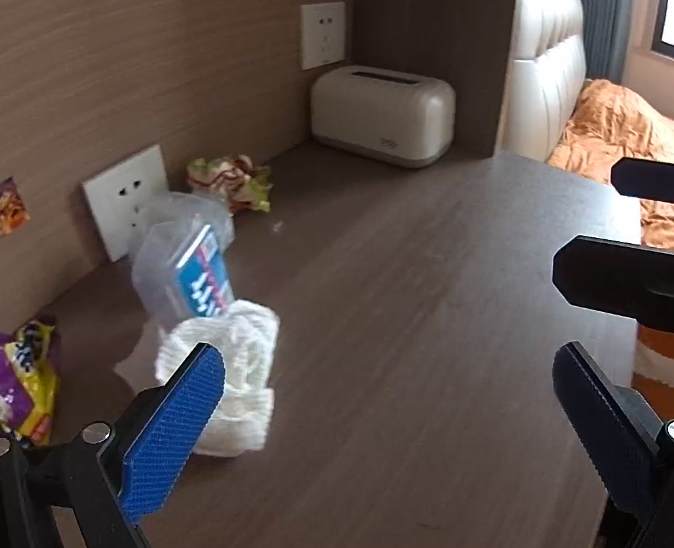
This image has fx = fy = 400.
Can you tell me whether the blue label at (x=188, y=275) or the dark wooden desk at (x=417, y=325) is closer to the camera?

The blue label

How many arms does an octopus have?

Eight arms

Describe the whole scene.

A gripper with blue pads reaches over a dark wooden desk in what looks like a bedroom. Crumpled wrappers, a clear plastic container and a white cloth-like item lie along the left side, near wall sockets. A rounded cream appliance stands at the back, with a bed beyond it.

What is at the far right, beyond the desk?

It is a bed with orange bedding and a pale padded headboard.

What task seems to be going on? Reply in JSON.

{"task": "tidying or wiping a desk", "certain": false}

